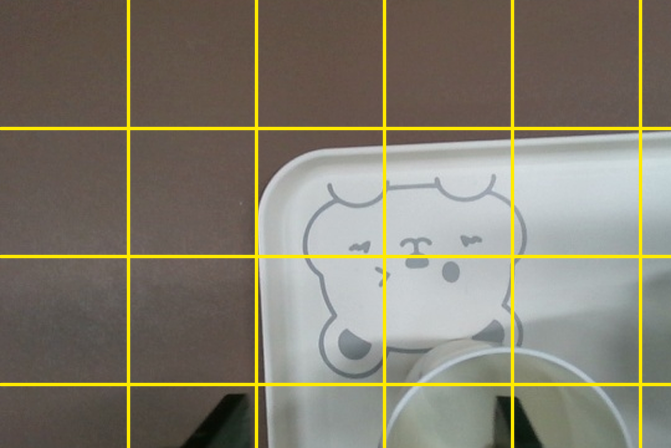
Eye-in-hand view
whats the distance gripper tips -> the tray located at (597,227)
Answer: The fingertips are 14.0 centimetres from the tray located at (597,227).
